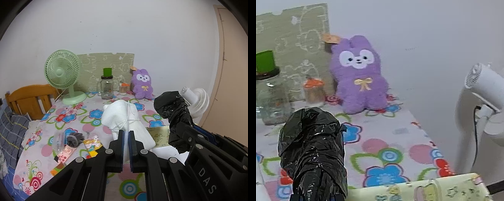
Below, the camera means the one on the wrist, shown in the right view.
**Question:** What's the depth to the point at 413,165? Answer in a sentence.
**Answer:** The point at 413,165 sits 41.8 cm from the camera.

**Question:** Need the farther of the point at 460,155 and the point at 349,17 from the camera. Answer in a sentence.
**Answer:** Of the pair the point at 460,155 and the point at 349,17, the one farther out is the point at 460,155.

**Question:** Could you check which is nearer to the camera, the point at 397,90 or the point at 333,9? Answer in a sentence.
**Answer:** The nearer to the camera, of the point at 397,90 and the point at 333,9, is the point at 333,9.

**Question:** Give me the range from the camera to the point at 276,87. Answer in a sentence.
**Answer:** The depth of the point at 276,87 is 54.0 cm.

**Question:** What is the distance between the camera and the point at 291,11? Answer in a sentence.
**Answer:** From the lens, the point at 291,11 is about 60.7 cm away.

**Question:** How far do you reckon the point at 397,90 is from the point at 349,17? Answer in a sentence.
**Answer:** Going straight from the point at 397,90 to the point at 349,17 covers 28.2 cm.

